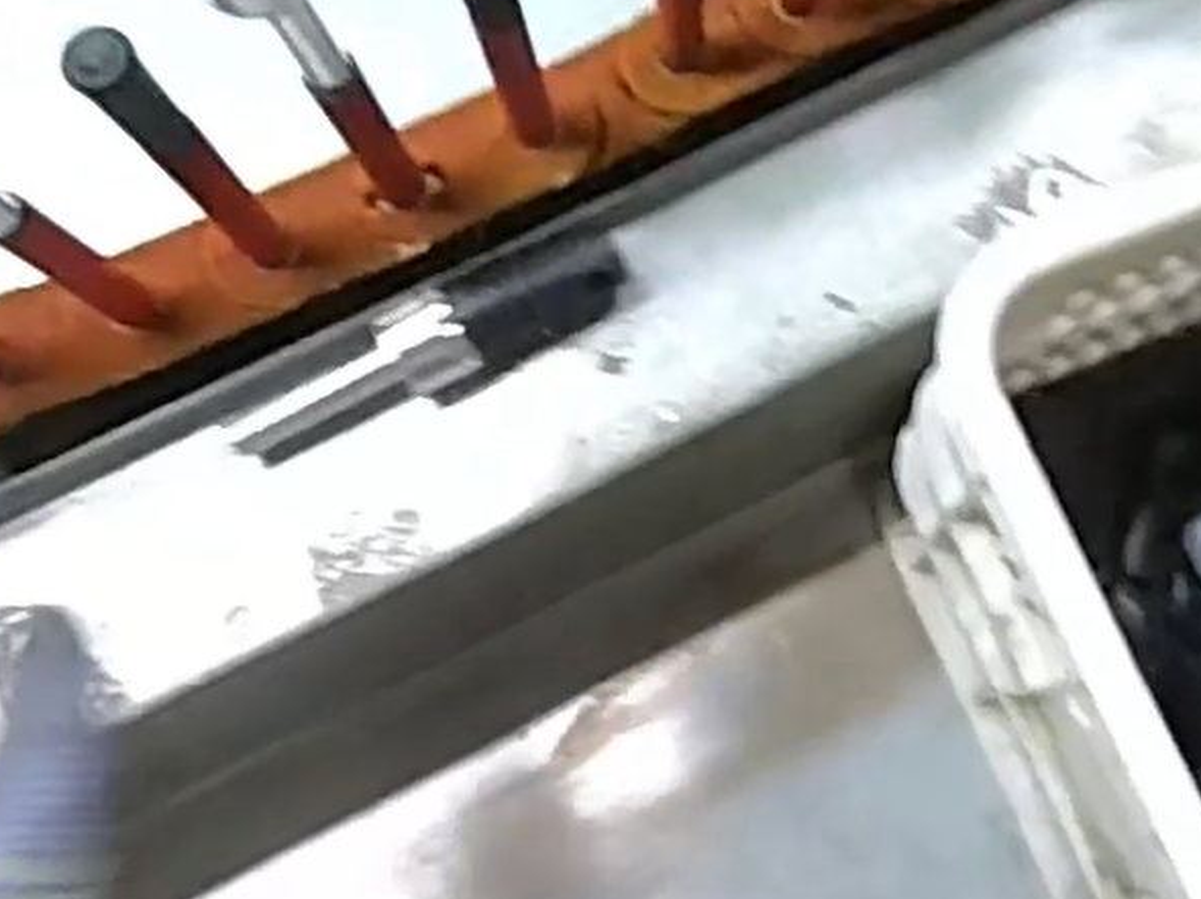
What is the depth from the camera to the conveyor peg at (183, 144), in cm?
43.4
